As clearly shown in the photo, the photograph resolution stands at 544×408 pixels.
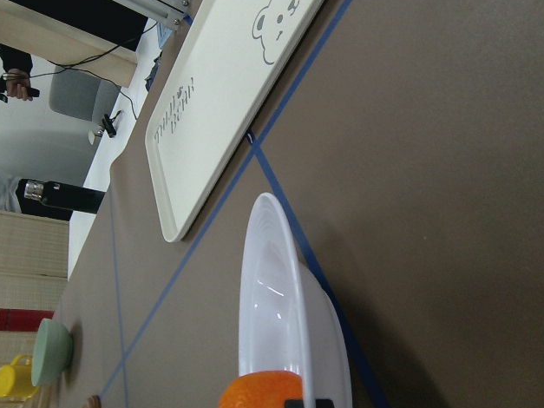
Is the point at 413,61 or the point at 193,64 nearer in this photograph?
the point at 413,61

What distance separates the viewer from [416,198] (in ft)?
0.778

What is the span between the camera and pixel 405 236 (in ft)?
0.781

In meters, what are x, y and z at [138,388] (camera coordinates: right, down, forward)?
(-0.173, 0.238, 0.519)

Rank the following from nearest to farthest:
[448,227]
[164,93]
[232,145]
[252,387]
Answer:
[252,387], [448,227], [232,145], [164,93]

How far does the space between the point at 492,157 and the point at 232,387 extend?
0.171 metres

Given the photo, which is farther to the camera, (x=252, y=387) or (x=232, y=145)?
(x=232, y=145)

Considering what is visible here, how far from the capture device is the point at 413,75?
0.256 meters

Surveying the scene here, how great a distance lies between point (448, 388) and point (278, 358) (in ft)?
0.367

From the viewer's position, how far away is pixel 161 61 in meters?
0.700

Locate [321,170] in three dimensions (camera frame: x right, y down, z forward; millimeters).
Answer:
(38, -26, 310)

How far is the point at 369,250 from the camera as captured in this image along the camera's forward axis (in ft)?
0.845

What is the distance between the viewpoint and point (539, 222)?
18.2cm

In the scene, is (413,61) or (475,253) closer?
(475,253)

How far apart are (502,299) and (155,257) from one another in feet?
1.489

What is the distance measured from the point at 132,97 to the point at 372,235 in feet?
3.865

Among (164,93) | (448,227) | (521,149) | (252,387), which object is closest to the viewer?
(252,387)

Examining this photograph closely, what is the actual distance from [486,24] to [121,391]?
1.966 feet

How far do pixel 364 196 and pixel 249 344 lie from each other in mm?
134

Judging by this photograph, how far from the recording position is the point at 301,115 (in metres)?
0.344

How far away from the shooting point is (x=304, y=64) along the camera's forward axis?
0.356 m

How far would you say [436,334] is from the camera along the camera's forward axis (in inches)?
8.30

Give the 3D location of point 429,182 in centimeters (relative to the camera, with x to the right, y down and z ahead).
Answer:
(9.1, -1.2, 23.2)
